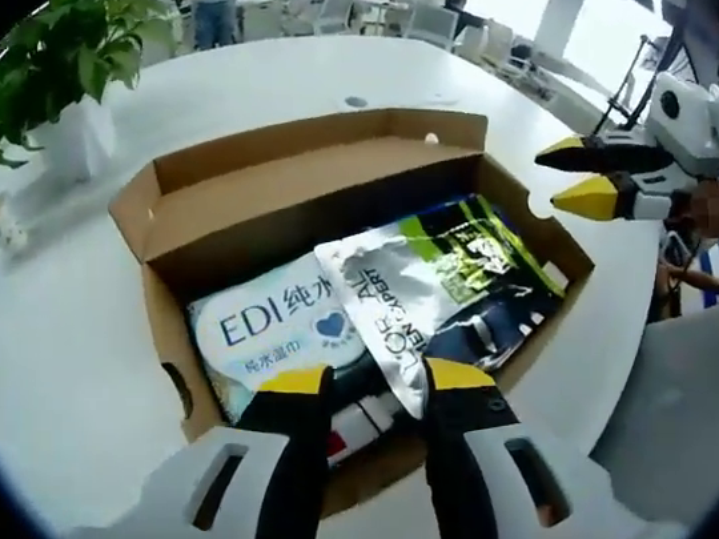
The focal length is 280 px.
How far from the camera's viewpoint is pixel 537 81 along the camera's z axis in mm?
2849

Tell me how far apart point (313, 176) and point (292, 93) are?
1.072 feet

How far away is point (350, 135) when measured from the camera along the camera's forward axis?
12.58 inches

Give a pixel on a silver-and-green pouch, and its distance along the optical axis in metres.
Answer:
(432,281), 0.175 metres

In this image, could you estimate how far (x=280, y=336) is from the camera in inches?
5.85

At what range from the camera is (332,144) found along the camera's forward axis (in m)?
0.314

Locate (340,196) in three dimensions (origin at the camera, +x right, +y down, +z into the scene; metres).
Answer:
(-0.013, -0.048, 0.182)

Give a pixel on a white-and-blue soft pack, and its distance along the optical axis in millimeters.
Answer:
(272,332), 149 millimeters

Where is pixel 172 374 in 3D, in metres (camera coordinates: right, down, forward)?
(-0.090, 0.053, 0.108)

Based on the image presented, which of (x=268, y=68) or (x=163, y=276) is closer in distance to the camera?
(x=163, y=276)

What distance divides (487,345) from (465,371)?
0.216 feet

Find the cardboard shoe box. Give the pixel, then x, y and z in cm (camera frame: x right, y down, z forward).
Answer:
(161,329), at (-9.9, 3.3, 11.4)

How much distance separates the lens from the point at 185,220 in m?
0.168

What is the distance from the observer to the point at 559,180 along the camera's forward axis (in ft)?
1.347

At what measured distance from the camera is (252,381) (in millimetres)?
134

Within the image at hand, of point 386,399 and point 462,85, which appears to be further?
point 462,85

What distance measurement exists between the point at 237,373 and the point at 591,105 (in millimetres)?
2412

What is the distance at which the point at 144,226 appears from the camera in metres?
0.154

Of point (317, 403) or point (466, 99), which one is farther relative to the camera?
point (466, 99)

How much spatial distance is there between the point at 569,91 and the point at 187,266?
2.485m

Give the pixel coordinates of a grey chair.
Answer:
(678, 411)
